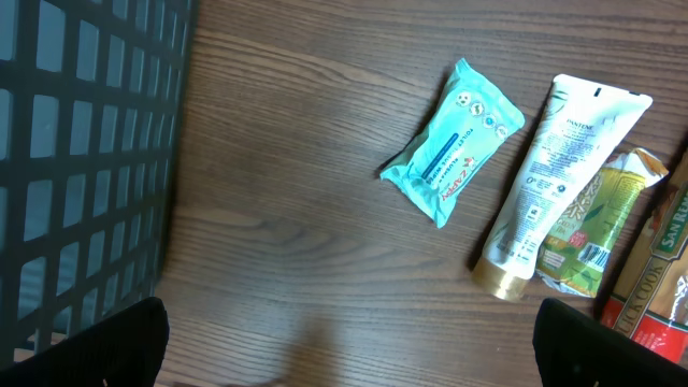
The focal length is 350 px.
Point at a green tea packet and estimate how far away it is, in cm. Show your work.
Pixel: (590, 226)
Edges: (557, 290), (639, 149)
Apparent size = √((639 − 557)² + (290 − 149)²) = 163 px
True size ≈ 14.0 cm
Distance = focal length × true size ÷ apparent size = 350 × 14.0 ÷ 163 = 30.1 cm
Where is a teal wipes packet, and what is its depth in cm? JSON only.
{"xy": [453, 142], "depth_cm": 30.4}
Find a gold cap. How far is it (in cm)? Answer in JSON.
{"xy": [502, 281], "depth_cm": 31.1}
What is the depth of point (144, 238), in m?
0.269
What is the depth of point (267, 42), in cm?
32.2
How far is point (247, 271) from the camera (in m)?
0.354
